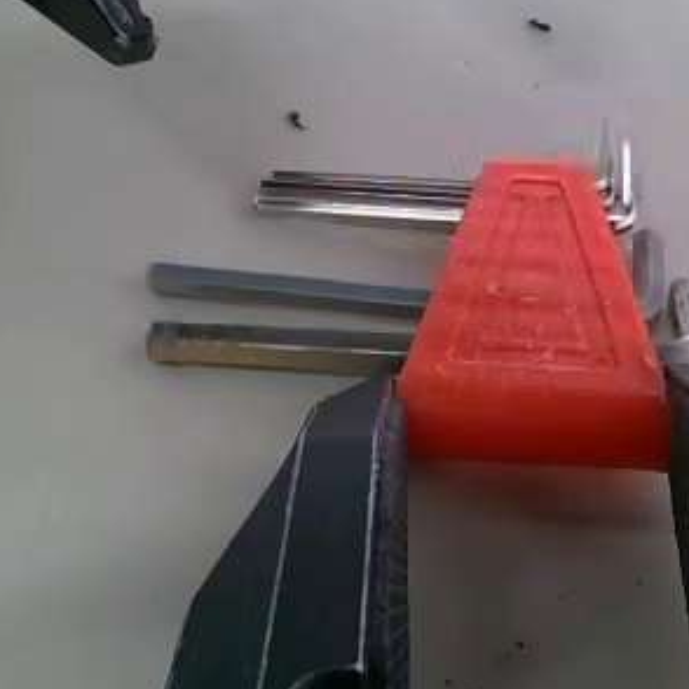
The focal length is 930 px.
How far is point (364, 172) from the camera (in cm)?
13.5
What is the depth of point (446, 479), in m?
0.109
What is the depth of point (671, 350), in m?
0.114
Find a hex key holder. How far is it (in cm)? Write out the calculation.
Pixel: (530, 317)
Endpoints: (428, 308), (643, 317)
Size in the image = √((643 − 428)² + (317 − 308)²) = 215 px
Real size ≈ 2.3 cm
Distance = focal length × real size / size in the image = 930 × 2.3 / 215 = 9.9 cm
